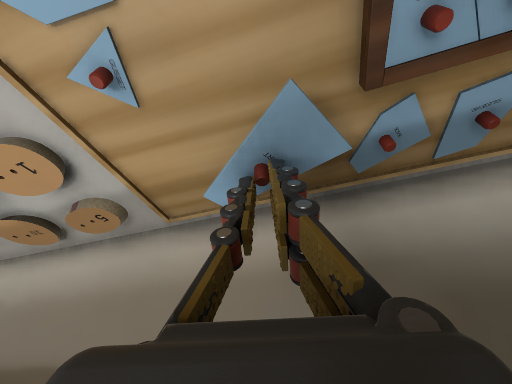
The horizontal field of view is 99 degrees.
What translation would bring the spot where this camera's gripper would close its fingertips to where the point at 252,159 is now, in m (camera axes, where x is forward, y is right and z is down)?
(0.011, -0.008, -0.029)

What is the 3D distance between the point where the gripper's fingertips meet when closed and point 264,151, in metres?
0.035

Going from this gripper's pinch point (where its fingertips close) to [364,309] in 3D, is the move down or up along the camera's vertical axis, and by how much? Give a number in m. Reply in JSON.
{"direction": "down", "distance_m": 0.030}

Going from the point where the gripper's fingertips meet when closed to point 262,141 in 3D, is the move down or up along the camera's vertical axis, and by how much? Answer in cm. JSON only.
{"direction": "up", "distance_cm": 4.1}

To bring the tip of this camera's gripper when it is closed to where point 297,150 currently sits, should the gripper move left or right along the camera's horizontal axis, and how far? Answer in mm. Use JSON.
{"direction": "right", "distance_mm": 28}

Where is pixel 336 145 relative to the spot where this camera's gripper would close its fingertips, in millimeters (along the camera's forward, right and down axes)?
(2, 58, -39)

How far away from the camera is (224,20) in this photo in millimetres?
165

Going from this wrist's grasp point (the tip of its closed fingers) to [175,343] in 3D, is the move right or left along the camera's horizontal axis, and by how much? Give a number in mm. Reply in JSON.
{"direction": "left", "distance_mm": 23}

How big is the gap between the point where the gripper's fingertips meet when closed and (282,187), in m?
0.046

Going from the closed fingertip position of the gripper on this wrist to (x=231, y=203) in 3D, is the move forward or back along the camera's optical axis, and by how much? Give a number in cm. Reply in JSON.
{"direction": "back", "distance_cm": 2.1}

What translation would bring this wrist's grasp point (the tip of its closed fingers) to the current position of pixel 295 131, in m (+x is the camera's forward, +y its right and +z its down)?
(-0.008, 0.024, -0.047)

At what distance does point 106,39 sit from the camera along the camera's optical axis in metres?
0.169

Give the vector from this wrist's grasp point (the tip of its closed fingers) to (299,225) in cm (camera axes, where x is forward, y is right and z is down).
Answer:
(-7.3, 1.4, 1.3)

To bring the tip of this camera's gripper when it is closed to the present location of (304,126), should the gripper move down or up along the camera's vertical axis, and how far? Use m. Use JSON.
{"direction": "up", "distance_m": 0.049}

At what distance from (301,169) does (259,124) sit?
5.8cm

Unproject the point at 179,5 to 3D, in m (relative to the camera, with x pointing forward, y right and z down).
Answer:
(0.158, -0.056, -0.135)

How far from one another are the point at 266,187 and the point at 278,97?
86 mm

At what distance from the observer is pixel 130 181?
0.952ft

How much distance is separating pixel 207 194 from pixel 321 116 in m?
0.123

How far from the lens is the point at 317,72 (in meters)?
0.194
